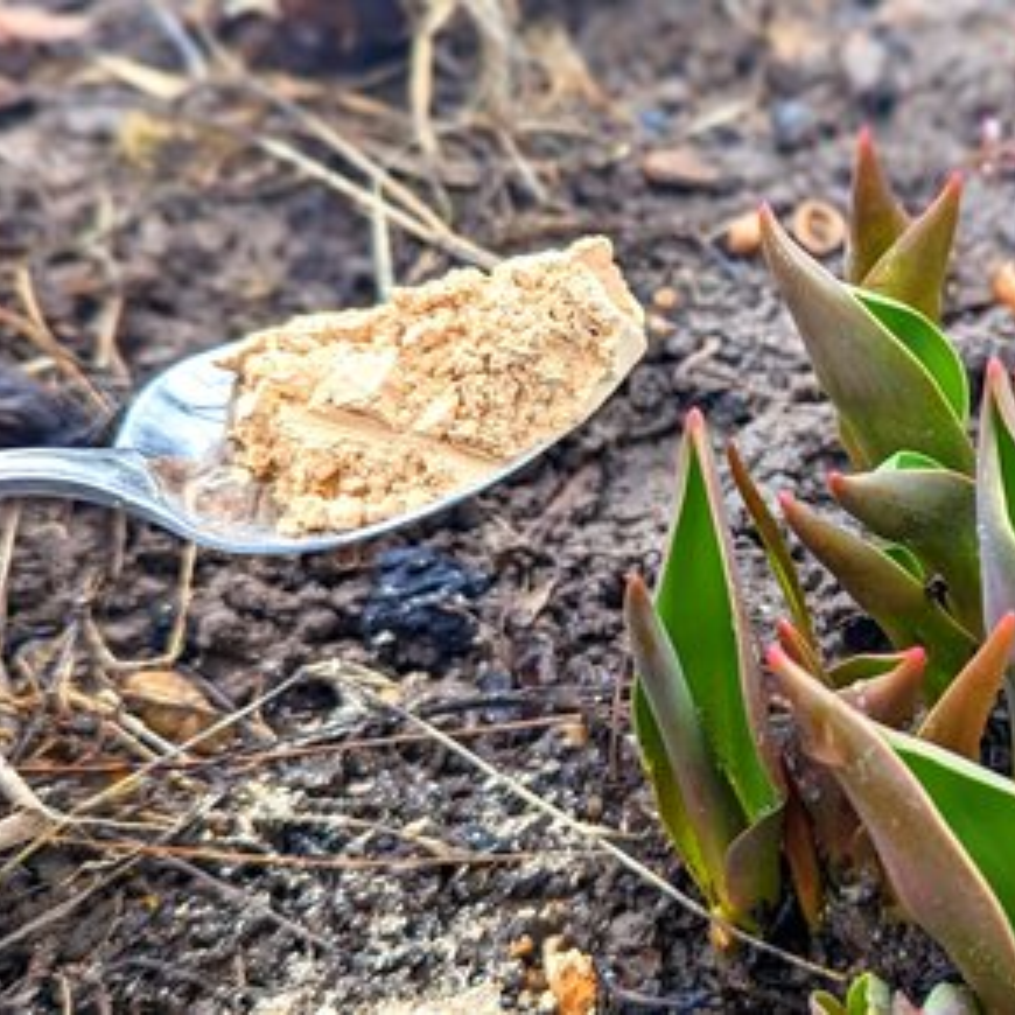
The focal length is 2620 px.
> What's your best estimate of how long the green leaf near (x=708, y=701) is?
Probably 6cm.
> For my lab report, what is the width of the beige powder?
Around 3cm, I'd say.
> What is the longest measurement of the beige powder?
I make the beige powder about 6cm.
> What's the z-distance of the dry grass blade near (x=554, y=813) from the camera?
It's about 32cm away.
